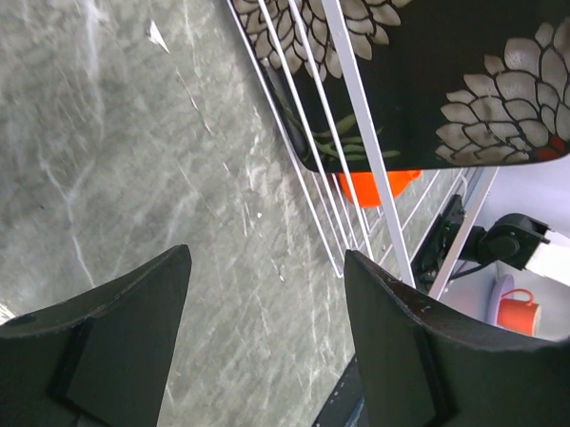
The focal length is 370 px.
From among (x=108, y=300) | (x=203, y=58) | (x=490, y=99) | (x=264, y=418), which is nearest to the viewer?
(x=108, y=300)

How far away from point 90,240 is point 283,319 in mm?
204

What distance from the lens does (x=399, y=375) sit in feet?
0.268

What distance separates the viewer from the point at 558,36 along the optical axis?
177mm

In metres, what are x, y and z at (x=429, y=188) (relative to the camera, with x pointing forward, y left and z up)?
(0.618, -0.240, 0.041)

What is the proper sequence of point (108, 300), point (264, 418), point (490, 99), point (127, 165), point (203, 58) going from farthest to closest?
point (264, 418) → point (203, 58) → point (127, 165) → point (490, 99) → point (108, 300)

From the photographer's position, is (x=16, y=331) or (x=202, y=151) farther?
(x=202, y=151)

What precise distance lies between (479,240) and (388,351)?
0.595 m

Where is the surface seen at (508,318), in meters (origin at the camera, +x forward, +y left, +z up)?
(0.935, -0.563, -0.263)

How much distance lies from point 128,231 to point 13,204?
6.7 centimetres

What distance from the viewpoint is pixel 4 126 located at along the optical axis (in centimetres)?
19.0

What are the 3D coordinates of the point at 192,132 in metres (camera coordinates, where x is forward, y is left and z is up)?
(0.274, 0.068, 0.060)

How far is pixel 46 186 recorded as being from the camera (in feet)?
0.677

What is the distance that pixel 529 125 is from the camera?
0.207 m

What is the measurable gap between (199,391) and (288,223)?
0.165m

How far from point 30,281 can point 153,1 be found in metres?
0.191

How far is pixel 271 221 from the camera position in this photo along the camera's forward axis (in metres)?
0.345

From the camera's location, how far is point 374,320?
0.337ft

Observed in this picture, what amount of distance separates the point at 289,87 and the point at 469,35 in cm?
12.2

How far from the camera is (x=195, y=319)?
291 mm

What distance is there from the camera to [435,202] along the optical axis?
641 mm

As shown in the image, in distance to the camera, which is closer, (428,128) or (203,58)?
(428,128)

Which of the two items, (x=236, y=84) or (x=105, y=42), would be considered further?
(x=236, y=84)
